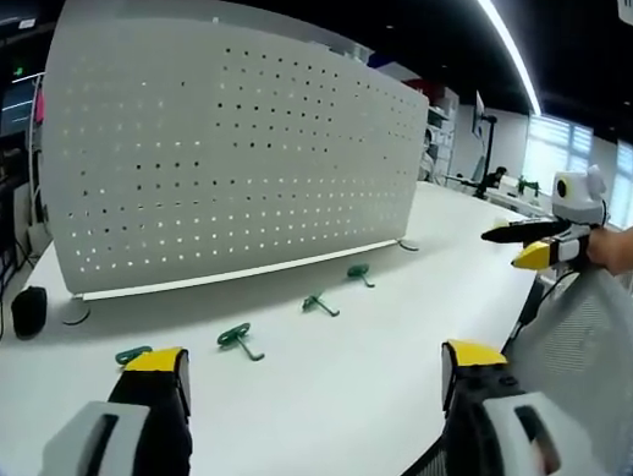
How far away does pixel (163, 220) sit from the point where this was shot? I need it in centimetres. -> 29.7
How far away does pixel (185, 77) sit from the point where this was shot? I need it in centimetres. -> 24.0
How far away does pixel (268, 377) sit from the point where this was shot? I need it in centimetres. -> 23.3
How far away does pixel (163, 328) sit from the point where this was shot? I need it in centimetres. -> 26.2
How far away does pixel (284, 302) sit from the point where this was shot? I need it in centimetres. -> 35.6
